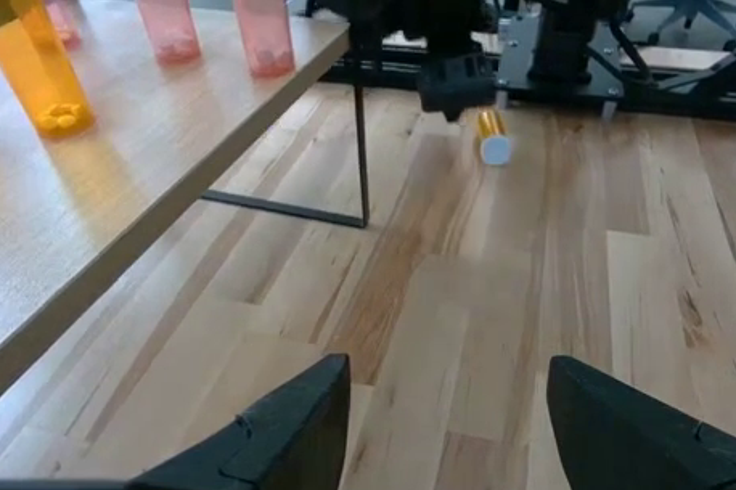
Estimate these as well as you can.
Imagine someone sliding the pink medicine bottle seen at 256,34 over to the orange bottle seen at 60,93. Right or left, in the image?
left
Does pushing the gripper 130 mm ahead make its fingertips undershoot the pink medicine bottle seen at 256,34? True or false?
true
